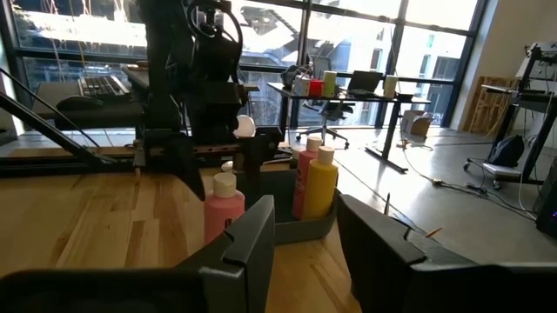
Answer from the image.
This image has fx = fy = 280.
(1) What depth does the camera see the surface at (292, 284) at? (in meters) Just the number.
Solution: 0.403
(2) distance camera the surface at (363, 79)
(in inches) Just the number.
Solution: 107.5
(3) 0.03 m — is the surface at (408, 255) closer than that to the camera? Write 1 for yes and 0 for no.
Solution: 0
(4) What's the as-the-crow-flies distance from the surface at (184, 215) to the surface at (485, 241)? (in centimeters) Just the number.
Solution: 227.9
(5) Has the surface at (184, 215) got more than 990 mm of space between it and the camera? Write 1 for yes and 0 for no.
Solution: 0
